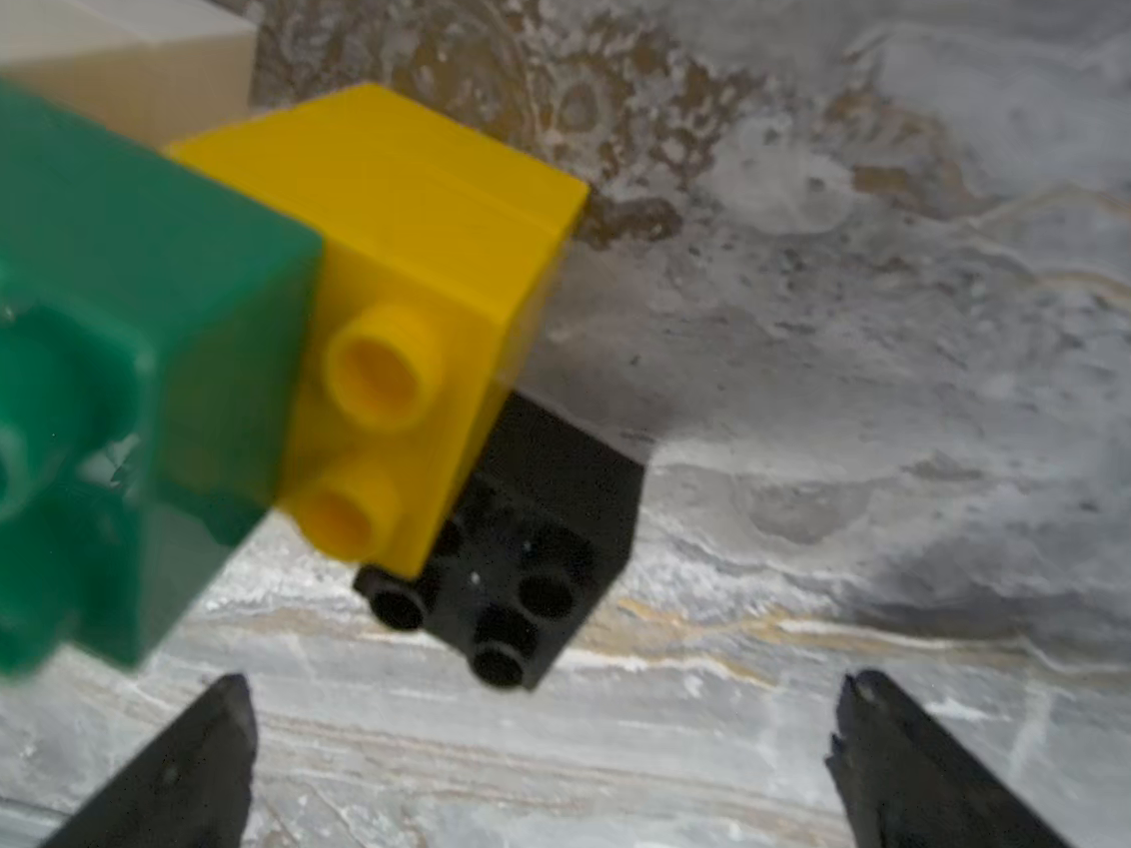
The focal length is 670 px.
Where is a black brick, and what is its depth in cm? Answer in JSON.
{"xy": [521, 565], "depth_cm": 8.9}
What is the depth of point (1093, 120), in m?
0.072
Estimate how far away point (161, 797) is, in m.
0.074
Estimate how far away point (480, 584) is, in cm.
9.4
